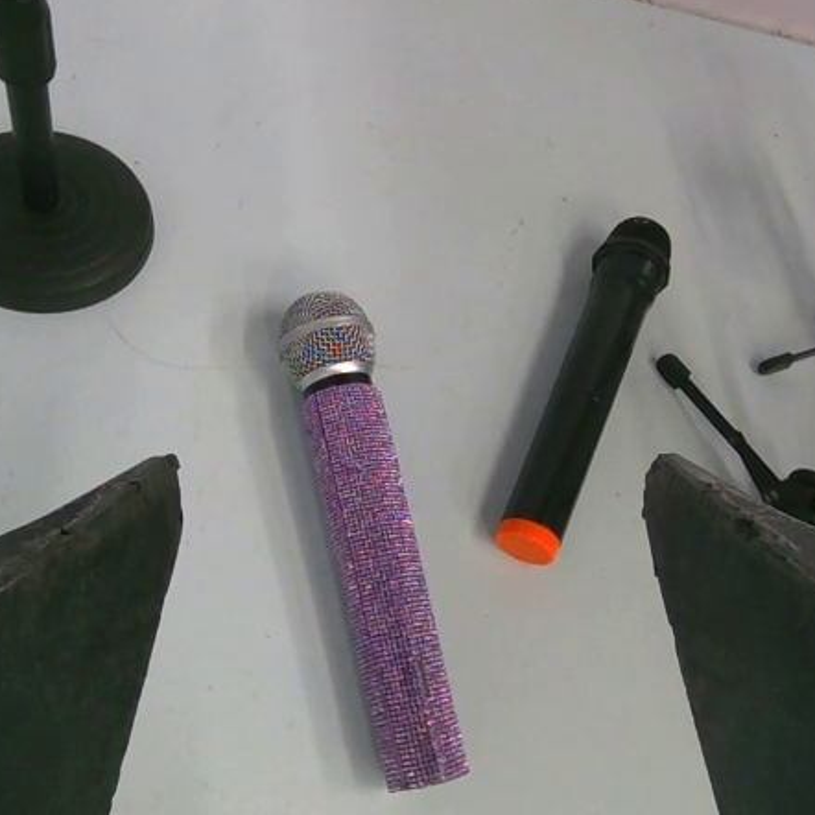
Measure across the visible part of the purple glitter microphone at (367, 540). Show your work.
Real span ~ 3.8 cm
Edges: (333, 548), (414, 530)
Apparent span = sqrt((414 - 333)**2 + (548 - 530)**2) = 83 px
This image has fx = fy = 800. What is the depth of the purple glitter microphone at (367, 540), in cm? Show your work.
Depth = focal length * real span / apparent span = 800 * 3.8 / 83 = 36.6 cm
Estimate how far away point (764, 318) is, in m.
0.57
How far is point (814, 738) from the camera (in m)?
0.09
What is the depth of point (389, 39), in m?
0.58
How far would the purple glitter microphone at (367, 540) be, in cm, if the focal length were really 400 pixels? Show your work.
Depth = focal length * real span / apparent span = 400 * 3.8 / 83 = 18.3 cm
